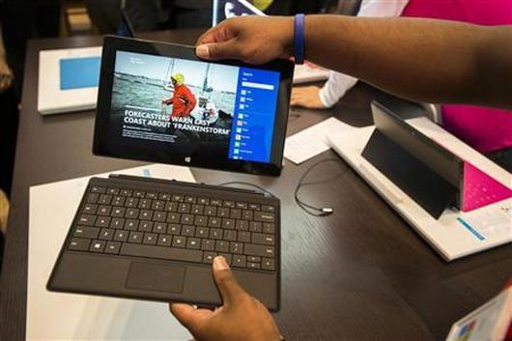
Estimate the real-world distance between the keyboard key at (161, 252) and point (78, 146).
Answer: Around 0.378 m.
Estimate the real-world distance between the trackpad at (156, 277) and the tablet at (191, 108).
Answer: Around 0.250 m.
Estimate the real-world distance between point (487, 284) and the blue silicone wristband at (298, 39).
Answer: Around 0.445 m.
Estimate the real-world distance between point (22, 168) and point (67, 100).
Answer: Around 0.204 m.
